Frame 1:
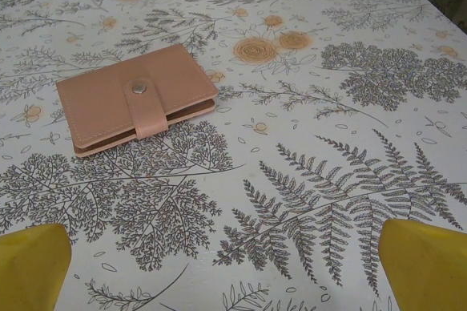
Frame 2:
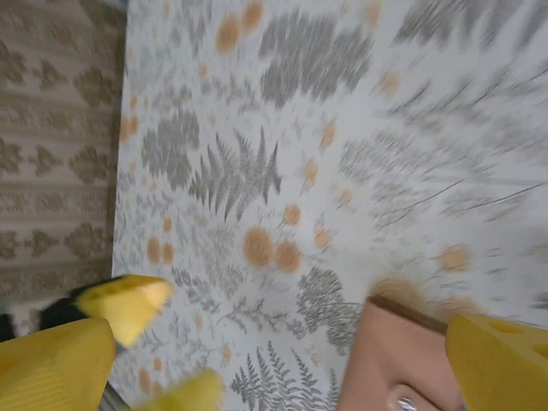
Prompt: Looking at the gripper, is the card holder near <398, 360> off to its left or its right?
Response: Right.

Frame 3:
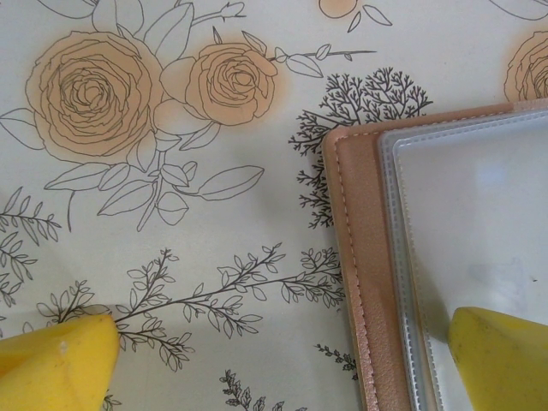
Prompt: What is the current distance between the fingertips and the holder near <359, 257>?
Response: 1 inch.

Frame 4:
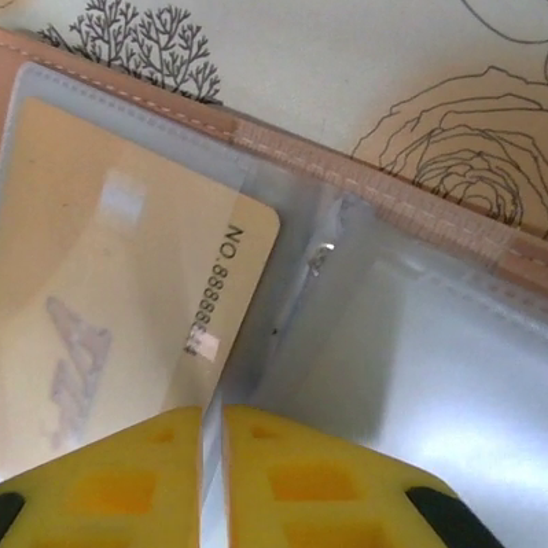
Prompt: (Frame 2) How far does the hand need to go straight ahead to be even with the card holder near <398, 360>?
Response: 3 inches.

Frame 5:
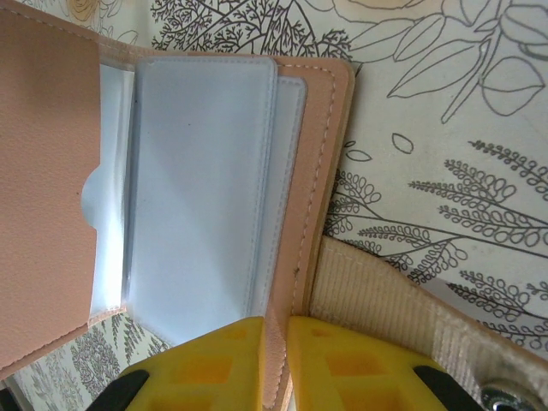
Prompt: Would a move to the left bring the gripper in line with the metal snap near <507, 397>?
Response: No.

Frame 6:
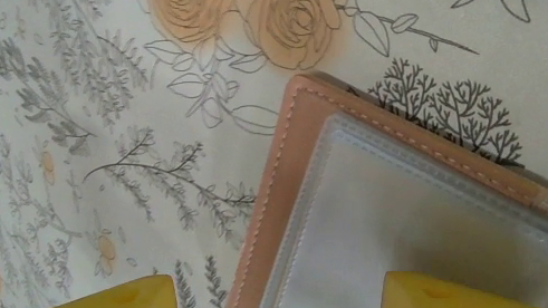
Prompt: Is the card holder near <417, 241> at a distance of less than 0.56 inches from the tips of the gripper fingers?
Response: No.

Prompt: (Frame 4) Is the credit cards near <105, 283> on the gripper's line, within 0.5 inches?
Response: No.

